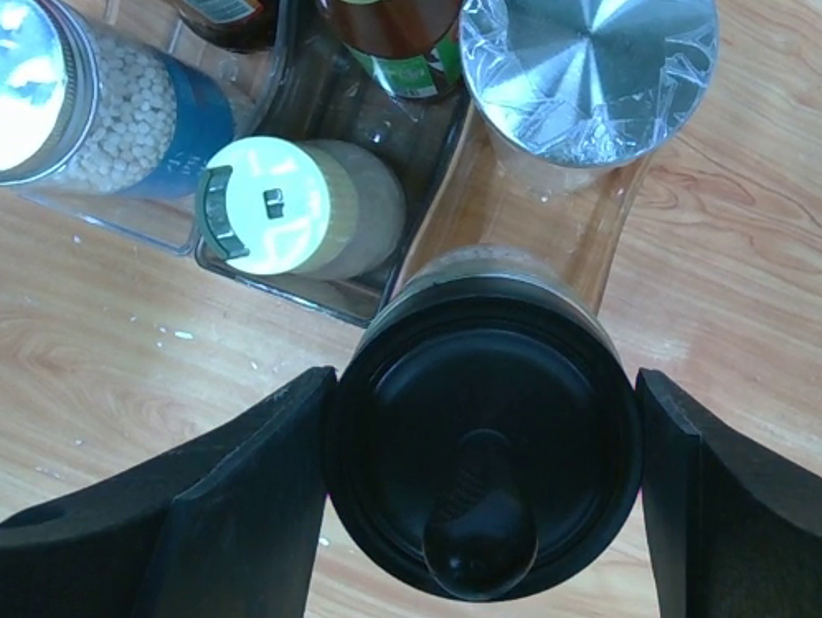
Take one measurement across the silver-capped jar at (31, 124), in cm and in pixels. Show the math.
Actual size ≈ 5.3 cm
Edge pixels: (2, 183), (85, 18)
Size in the image = √((85 − 2)² + (183 − 18)²) = 185 px
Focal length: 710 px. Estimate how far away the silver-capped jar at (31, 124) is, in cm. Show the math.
Depth = focal length × actual size ÷ size in the image = 710 × 5.3 ÷ 185 = 20.3 cm
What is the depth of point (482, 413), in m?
0.132
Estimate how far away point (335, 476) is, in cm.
13.4
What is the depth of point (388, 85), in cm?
30.5
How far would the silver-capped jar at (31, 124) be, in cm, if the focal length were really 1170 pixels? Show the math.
Depth = focal length × actual size ÷ size in the image = 1170 × 5.3 ÷ 185 = 33.5 cm
